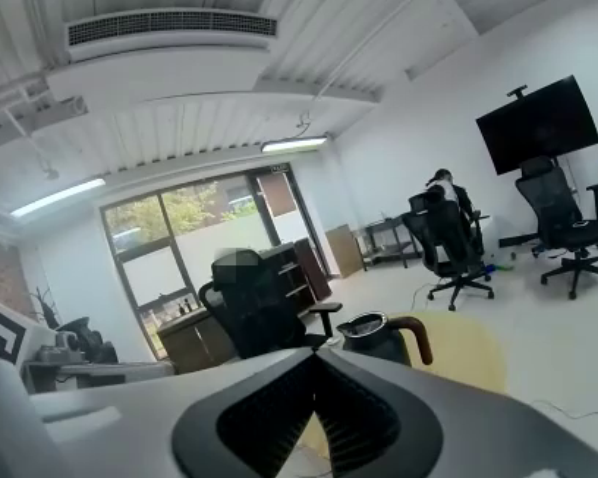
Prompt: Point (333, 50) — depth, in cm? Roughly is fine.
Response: It's 211 cm away.

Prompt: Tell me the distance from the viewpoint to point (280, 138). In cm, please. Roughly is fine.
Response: It's 405 cm away.

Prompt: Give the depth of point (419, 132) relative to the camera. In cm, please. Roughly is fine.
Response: It's about 293 cm away.

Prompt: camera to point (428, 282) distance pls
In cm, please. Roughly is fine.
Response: Looks like 251 cm.

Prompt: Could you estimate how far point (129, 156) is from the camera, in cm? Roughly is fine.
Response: 263 cm from the camera.

